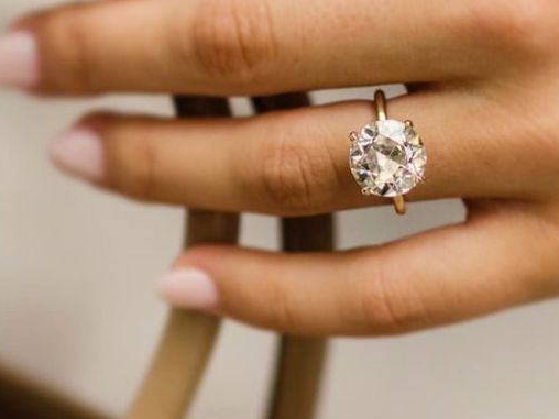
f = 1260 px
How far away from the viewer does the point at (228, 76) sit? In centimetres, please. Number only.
19.9
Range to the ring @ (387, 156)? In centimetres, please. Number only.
19.3
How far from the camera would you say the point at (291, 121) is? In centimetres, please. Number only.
20.1
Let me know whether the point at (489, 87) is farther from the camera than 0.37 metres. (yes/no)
No.
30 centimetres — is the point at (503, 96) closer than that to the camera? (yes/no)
Yes.
